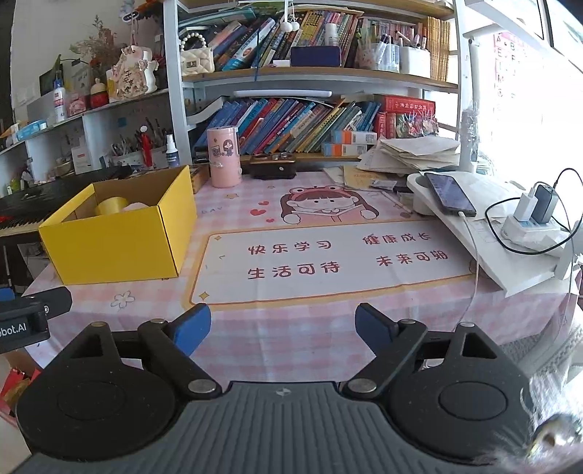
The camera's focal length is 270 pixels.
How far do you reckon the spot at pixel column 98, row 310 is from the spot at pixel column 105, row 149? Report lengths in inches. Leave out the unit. 34.0
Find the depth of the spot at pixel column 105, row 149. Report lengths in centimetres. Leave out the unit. 88.8
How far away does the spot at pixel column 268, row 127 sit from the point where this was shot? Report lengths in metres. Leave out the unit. 0.824
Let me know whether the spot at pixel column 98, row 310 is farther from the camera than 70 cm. no
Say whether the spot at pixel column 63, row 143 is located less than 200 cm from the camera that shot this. yes
